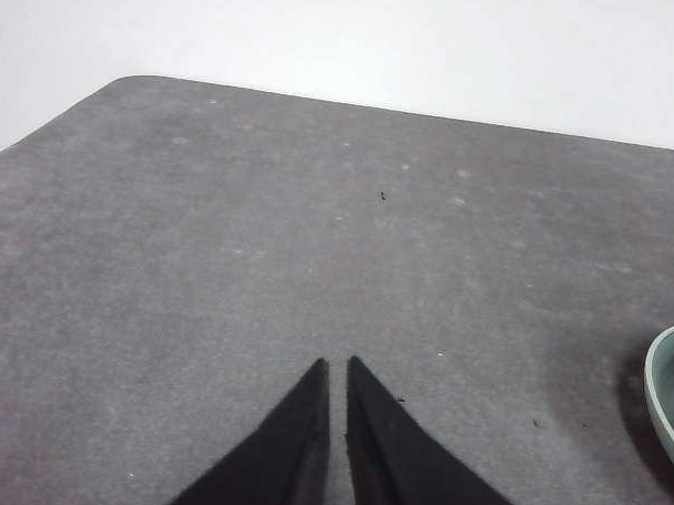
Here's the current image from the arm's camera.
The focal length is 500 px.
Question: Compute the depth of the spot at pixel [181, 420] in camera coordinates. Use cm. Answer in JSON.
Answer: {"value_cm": 24.4}

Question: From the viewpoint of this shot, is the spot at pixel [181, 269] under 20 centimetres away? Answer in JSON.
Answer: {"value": false}

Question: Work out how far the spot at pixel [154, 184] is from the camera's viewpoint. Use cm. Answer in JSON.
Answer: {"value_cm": 44.0}

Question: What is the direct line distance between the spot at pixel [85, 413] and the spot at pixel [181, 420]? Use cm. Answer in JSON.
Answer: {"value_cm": 4.5}

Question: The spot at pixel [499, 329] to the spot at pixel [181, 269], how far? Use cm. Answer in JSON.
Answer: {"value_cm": 21.7}

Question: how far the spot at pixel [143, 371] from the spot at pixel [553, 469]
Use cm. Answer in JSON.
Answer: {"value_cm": 21.3}

